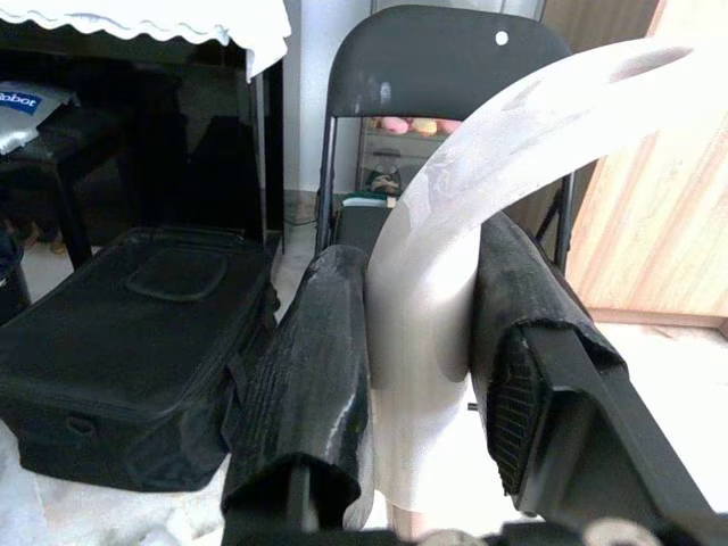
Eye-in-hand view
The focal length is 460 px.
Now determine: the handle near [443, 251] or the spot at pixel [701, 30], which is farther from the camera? spot at pixel [701, 30]
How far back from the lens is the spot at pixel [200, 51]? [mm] 746
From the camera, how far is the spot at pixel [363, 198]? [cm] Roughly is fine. 115
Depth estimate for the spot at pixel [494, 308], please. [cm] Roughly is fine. 7
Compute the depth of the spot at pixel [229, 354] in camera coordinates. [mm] 769
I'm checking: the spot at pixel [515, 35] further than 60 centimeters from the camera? yep
